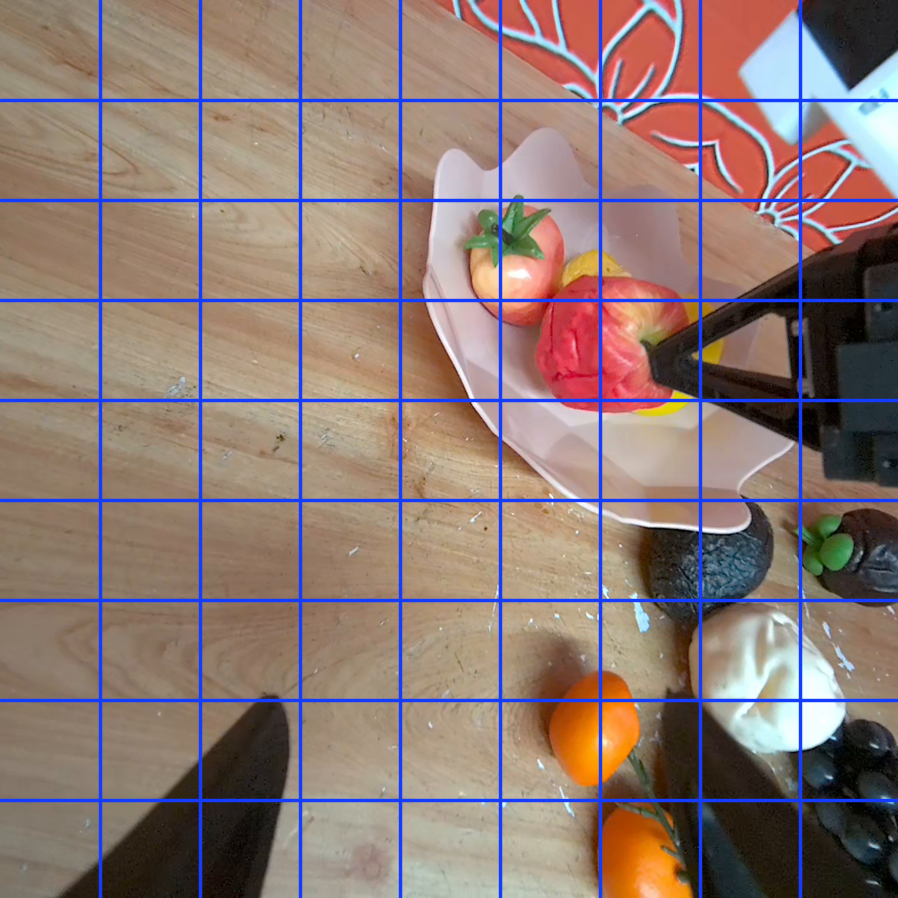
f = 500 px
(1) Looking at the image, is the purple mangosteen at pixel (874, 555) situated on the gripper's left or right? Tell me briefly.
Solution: The answer is right.
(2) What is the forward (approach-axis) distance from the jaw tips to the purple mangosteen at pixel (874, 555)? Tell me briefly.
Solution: The purple mangosteen at pixel (874, 555) is 195 millimetres ahead.
